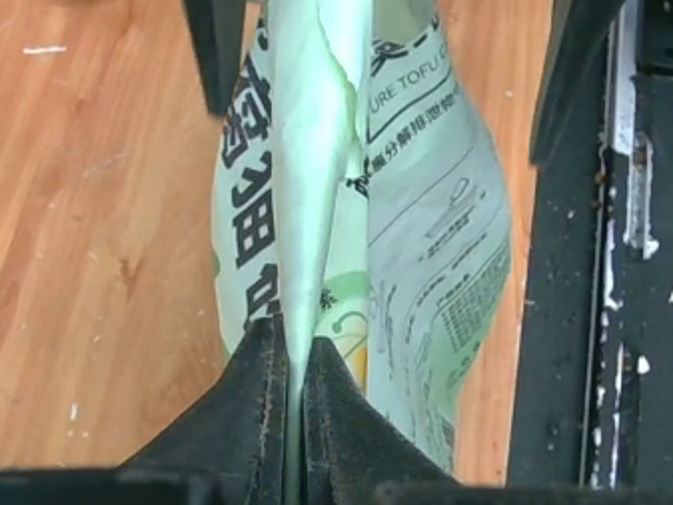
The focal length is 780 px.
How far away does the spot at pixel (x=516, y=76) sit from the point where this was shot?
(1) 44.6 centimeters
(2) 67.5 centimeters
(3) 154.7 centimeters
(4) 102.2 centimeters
1
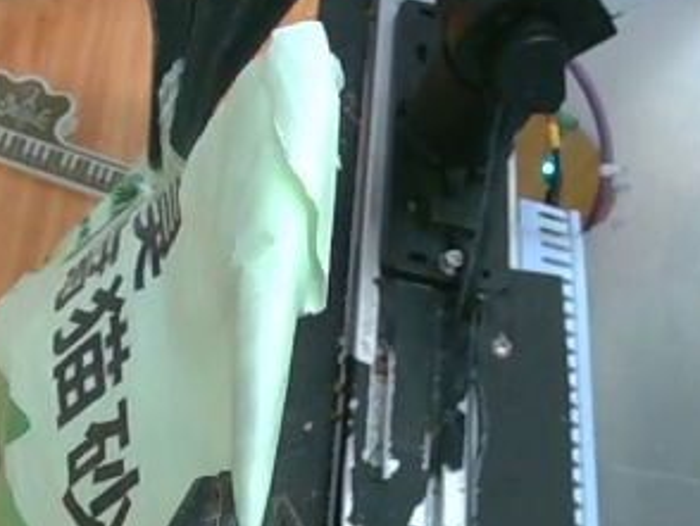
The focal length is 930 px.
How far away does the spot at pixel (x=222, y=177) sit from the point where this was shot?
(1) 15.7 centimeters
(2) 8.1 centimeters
1
